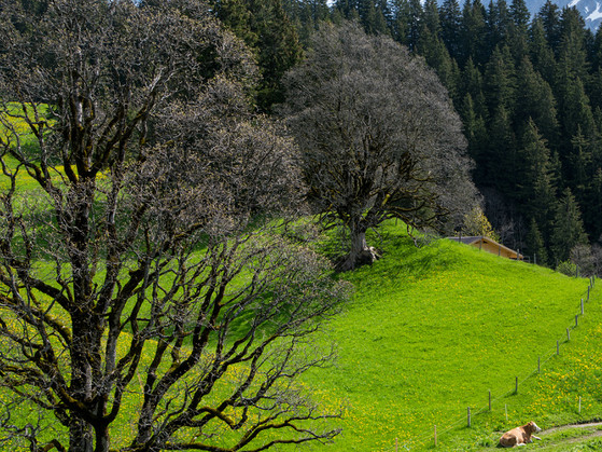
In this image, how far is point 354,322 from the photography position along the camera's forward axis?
46605 mm

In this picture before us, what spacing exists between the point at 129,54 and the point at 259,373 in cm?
1721

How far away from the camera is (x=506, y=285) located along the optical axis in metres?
49.4

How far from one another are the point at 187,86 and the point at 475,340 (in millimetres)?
27846

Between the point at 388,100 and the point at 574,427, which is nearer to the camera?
the point at 574,427

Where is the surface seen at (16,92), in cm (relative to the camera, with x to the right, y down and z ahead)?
(-668, -314, 1738)

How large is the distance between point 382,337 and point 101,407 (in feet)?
88.6

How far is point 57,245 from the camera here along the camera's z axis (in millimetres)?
17462

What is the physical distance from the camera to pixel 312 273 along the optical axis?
2511 cm

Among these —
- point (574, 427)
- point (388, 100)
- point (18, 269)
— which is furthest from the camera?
point (388, 100)

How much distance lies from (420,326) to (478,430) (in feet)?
42.8

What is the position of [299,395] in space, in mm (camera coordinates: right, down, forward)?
(-9, 5279, 21326)

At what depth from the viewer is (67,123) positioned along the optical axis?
19113 millimetres

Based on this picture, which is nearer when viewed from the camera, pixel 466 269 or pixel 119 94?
pixel 119 94

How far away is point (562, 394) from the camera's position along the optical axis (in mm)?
33784

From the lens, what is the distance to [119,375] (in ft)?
60.7

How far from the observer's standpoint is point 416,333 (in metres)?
42.9

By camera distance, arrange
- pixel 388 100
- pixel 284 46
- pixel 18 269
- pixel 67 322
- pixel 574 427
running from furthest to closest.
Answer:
pixel 284 46 → pixel 388 100 → pixel 67 322 → pixel 574 427 → pixel 18 269

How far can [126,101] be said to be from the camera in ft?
61.3

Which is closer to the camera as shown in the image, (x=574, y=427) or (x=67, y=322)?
(x=574, y=427)

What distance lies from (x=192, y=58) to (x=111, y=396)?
927 centimetres

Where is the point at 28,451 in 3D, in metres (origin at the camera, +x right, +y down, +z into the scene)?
(-10.64, 8.89, 27.91)

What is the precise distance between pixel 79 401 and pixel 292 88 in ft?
162
